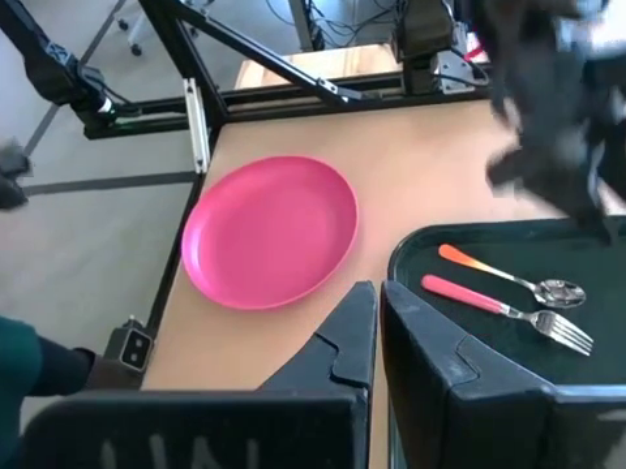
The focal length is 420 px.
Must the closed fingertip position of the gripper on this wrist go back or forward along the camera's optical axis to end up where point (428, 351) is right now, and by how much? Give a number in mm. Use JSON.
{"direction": "back", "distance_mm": 39}

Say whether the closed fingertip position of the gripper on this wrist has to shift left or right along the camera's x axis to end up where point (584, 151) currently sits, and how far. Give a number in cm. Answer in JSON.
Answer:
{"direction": "right", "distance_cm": 14.9}

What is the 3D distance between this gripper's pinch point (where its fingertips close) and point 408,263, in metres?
0.448

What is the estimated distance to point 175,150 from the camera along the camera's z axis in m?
2.440

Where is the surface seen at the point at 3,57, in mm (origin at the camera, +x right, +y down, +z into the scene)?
(-2575, -1475, 3725)

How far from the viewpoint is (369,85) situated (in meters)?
0.797

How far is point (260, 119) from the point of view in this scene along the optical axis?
2.747ft

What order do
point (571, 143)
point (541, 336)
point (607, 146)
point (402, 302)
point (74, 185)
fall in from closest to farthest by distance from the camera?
point (402, 302) → point (571, 143) → point (607, 146) → point (541, 336) → point (74, 185)

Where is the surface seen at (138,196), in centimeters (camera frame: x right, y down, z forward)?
(-90.3, -20.1, 228.8)

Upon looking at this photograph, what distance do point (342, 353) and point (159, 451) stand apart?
36 millimetres

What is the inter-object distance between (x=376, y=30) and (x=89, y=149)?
1827mm

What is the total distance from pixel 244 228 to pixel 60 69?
45.9 centimetres

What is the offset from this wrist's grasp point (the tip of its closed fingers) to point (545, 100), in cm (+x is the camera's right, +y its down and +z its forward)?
(14.1, -11.0, 17.1)

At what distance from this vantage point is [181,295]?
2.097 feet

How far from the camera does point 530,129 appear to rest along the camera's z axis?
29.6cm

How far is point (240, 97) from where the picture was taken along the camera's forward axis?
2.847 feet

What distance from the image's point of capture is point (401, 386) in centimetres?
8.4

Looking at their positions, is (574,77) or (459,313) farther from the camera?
(459,313)

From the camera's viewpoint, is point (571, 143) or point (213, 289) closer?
point (571, 143)

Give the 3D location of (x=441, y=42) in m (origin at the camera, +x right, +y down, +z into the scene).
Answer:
(0.201, -0.300, 0.649)

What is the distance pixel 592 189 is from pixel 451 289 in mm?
254

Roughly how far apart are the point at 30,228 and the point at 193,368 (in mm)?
2241

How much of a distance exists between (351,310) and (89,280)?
2.210 m

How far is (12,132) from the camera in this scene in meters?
2.999

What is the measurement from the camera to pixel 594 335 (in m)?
0.431

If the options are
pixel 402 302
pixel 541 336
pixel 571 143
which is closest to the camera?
pixel 402 302

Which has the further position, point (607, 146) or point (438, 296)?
point (438, 296)
